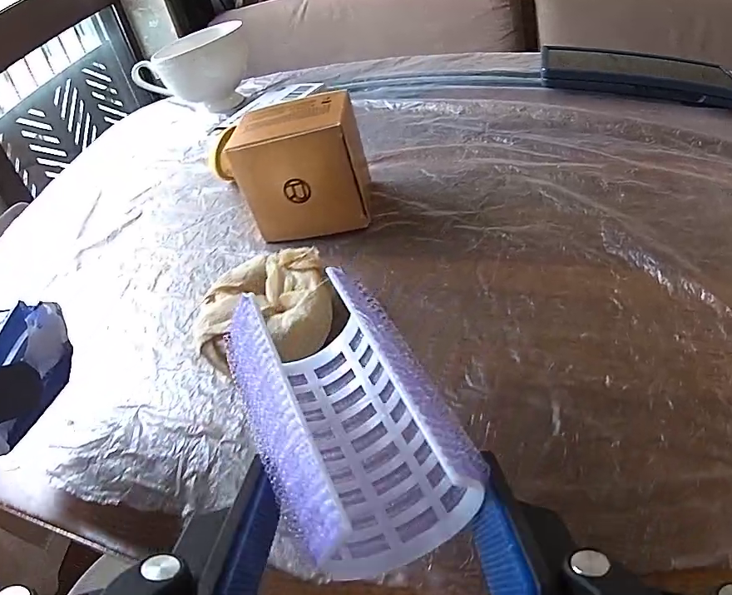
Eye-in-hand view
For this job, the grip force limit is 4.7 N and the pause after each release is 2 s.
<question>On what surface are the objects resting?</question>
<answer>A brown table covered with clear plastic</answer>
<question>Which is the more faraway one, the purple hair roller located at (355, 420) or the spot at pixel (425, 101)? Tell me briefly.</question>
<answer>My answer is the spot at pixel (425, 101).</answer>
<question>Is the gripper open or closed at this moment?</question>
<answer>The gripper is partly open, with its jaws held apart by the object between them.</answer>
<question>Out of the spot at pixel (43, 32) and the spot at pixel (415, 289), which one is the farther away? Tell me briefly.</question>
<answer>That's the spot at pixel (43, 32).</answer>
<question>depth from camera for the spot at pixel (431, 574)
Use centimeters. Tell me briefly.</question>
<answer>Looks like 13.2 centimetres.</answer>
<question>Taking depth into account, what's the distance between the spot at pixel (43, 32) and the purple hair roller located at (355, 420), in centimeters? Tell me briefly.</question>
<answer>They're about 152.6 centimetres apart.</answer>
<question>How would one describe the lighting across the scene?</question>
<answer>Bright with strong glare on the left</answer>
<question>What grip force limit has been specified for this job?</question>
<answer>4.7 N</answer>
